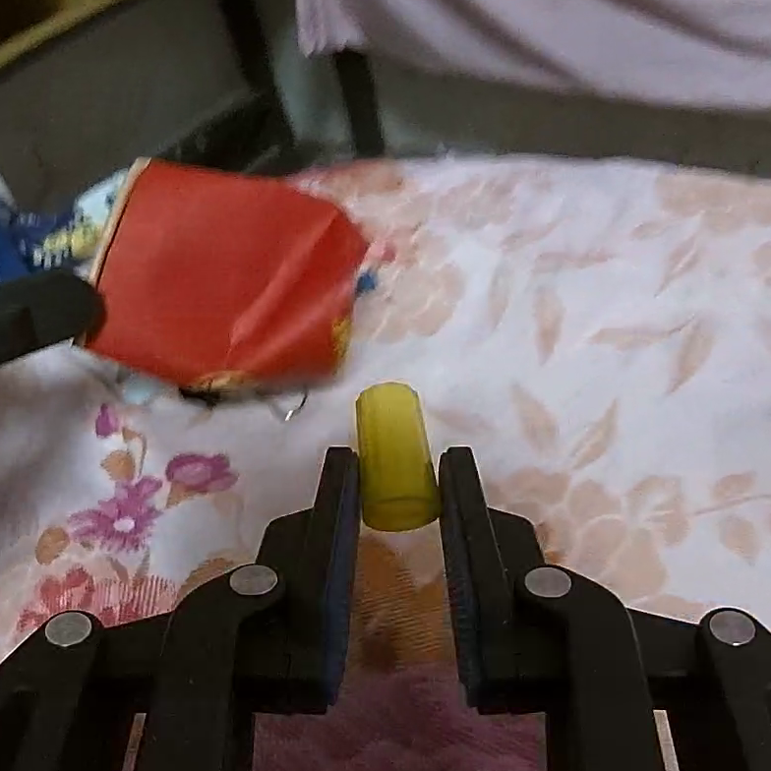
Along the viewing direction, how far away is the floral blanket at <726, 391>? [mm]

171 mm.

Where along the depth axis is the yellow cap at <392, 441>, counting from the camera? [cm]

11.8 cm.

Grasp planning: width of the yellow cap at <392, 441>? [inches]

0.5 in.

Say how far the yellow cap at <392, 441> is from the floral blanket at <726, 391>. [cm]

11.9 cm.

